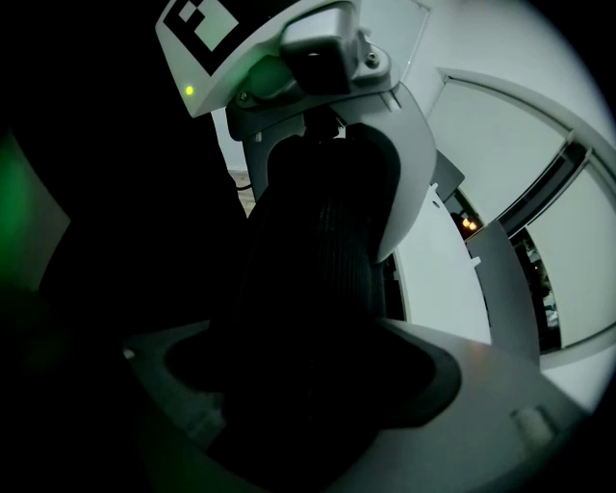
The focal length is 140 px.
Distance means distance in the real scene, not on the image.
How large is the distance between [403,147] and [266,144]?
80 mm

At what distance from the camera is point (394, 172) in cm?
6.6

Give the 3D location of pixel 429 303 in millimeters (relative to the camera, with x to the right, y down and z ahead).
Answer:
(450, 219, 420)

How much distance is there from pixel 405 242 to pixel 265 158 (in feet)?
2.138

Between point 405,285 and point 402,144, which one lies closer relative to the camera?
point 402,144

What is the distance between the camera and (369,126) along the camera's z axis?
55 mm

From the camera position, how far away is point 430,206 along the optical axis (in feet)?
2.472

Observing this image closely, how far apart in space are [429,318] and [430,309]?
3.4 cm

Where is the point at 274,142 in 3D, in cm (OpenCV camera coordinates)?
(-2.0, -6.3, 7.7)

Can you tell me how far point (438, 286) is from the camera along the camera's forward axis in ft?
1.513

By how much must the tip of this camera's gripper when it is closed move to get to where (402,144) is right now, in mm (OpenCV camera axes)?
(54, -102, -51)

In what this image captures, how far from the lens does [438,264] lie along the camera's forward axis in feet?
1.703

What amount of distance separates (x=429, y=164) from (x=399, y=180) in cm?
2.0

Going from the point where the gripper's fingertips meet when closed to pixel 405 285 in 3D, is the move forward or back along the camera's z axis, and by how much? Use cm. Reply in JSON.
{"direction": "forward", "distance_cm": 34.7}

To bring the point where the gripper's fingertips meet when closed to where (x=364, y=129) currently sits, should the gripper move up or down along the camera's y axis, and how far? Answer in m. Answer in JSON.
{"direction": "up", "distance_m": 0.109}

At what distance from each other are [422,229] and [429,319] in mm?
433

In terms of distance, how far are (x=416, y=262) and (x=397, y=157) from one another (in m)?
0.610

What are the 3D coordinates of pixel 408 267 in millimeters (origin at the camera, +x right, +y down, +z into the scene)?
(389, 88, 491)

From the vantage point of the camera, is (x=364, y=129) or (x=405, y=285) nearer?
(x=364, y=129)

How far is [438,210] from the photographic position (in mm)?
752

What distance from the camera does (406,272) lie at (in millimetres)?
480

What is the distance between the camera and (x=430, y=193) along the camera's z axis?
0.857 meters

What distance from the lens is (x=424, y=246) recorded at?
1.848 ft
